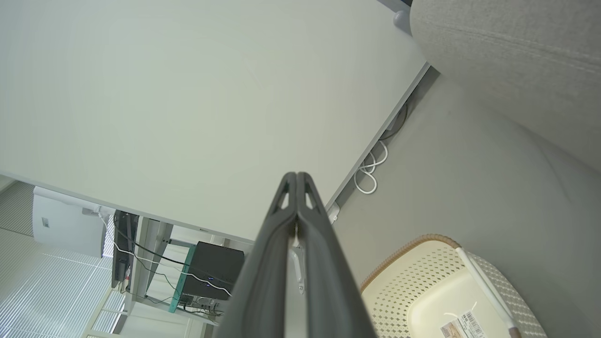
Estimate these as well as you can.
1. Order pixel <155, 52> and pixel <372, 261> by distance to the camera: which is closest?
pixel <155, 52>
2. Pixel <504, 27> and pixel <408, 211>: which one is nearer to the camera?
pixel <504, 27>
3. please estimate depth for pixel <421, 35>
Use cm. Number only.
34.4
